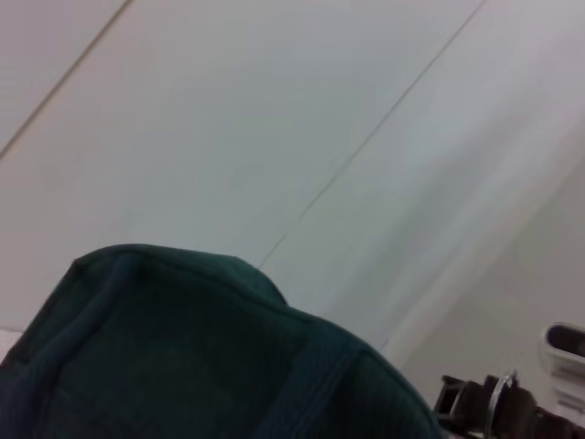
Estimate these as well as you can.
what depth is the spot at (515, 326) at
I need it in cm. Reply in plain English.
The z-distance from the camera to the spot at (515, 326) is 167 centimeters.

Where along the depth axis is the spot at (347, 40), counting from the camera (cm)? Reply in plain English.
The distance from the camera to the spot at (347, 40) is 56 centimeters.

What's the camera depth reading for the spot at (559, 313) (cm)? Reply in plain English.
Measured from the camera, the spot at (559, 313) is 165 centimeters away.

